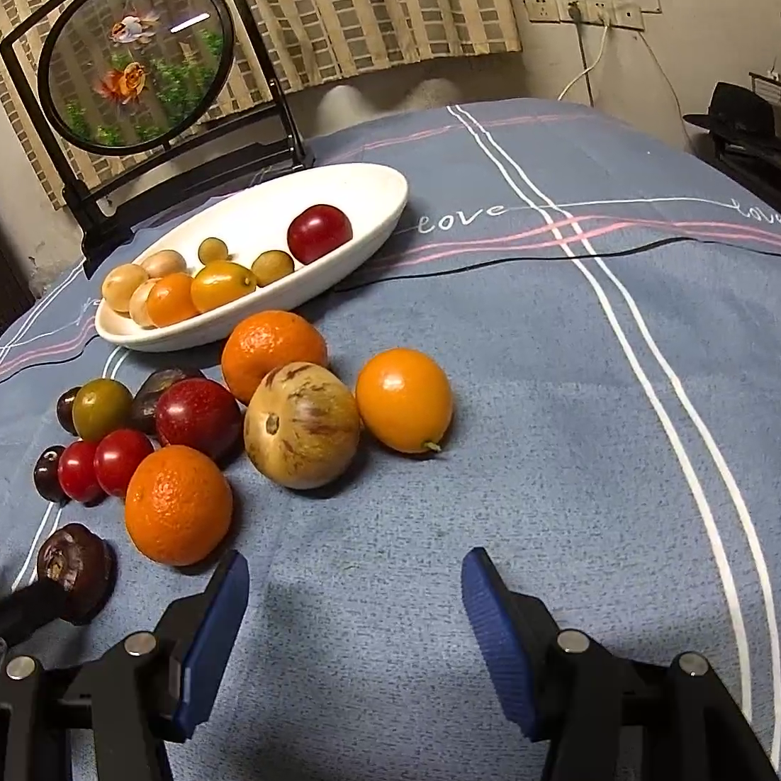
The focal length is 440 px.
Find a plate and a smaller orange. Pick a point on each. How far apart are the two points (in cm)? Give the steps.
Plate: at (369, 193), depth ≈ 30.4 cm
Smaller orange: at (405, 402), depth ≈ 14.3 cm
Gap across the image ≈ 18.6 cm
Depth gap = 30.4 - 14.3 = 16.1 cm
Straight-line distance = √(gap across the image² + depth gap²) = √(18.6² + 16.1²) = 24.6 cm
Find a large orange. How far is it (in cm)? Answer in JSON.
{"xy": [180, 500], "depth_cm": 13.8}
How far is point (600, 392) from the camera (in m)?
0.150
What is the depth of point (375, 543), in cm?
14.1
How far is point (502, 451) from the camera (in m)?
0.147
